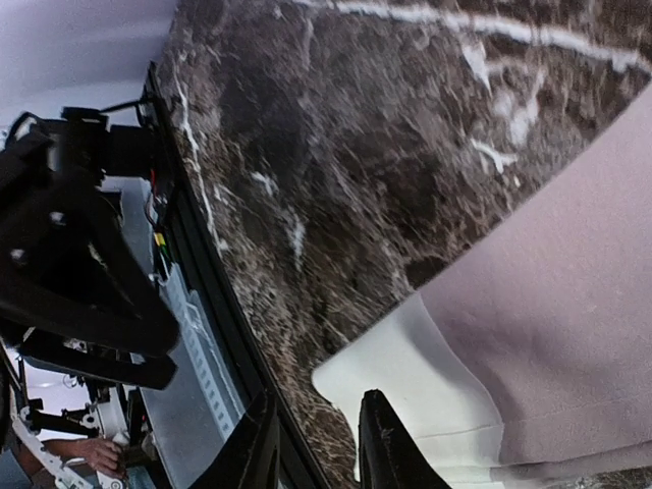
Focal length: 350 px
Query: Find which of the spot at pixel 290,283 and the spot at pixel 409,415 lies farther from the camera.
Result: The spot at pixel 290,283
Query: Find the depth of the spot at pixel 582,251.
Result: 83 mm
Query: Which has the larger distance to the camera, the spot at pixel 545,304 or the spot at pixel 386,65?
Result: The spot at pixel 386,65
